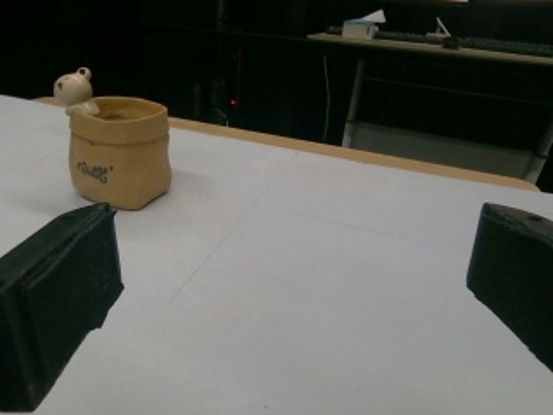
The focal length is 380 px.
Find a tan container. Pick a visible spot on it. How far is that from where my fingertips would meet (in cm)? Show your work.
Where the fingertips would meet: at (291, 229), depth ≈ 11.2 cm
Tan container: at (118, 142), depth ≈ 28.4 cm
Forward = object depth - fingertip depth = 28.4 - 11.2 = 17.2 cm
Right of the fingertips ≈ -11.7 cm
Down from the fingertips ≈ -5.5 cm
Total distance = sqrt(forward^2 + right^2 + down^2) = sqrt(17.2^2 + (-11.7)^2 + (-5.5)^2) = 21.5 cm
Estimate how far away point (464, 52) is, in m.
1.06
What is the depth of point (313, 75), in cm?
167.4
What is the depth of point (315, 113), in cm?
177.1
